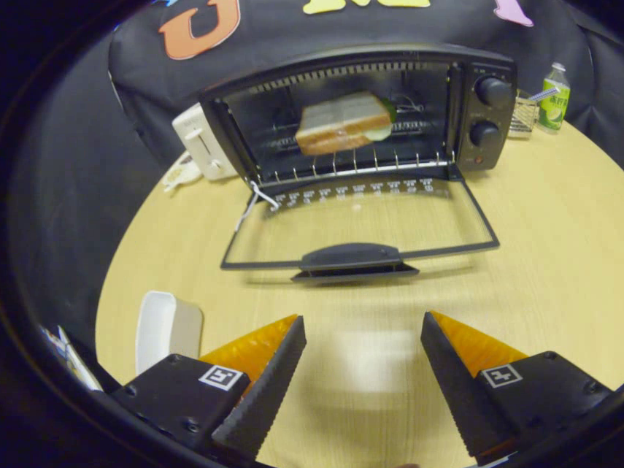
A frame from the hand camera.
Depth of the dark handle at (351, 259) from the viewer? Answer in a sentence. The dark handle at (351, 259) sits 18.5 cm from the camera.
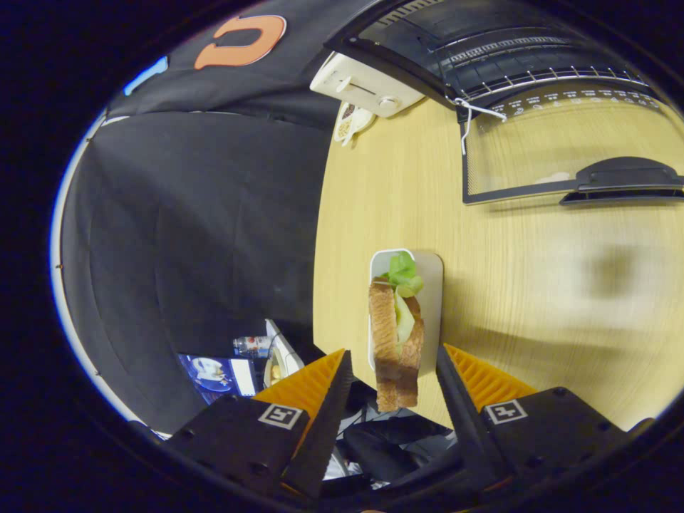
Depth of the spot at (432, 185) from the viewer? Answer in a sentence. The spot at (432, 185) sits 23.8 cm from the camera.
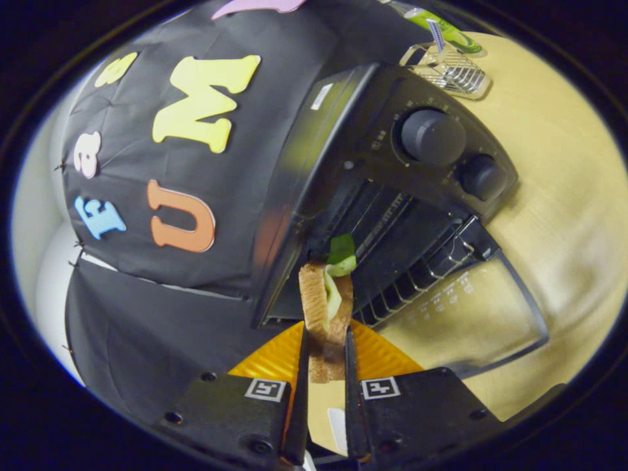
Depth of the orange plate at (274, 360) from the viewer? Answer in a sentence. The orange plate at (274, 360) sits 8.8 cm from the camera.
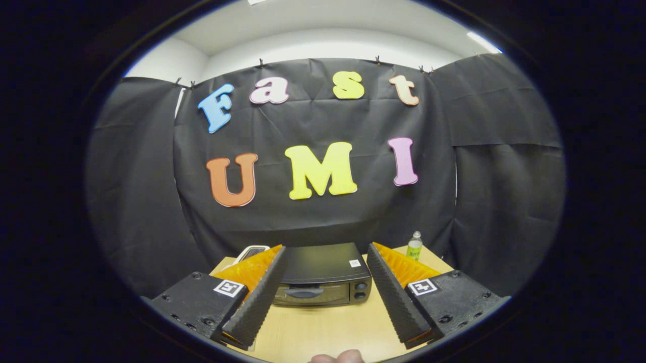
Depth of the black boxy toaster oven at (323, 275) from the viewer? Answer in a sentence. The black boxy toaster oven at (323, 275) sits 39.9 cm from the camera.
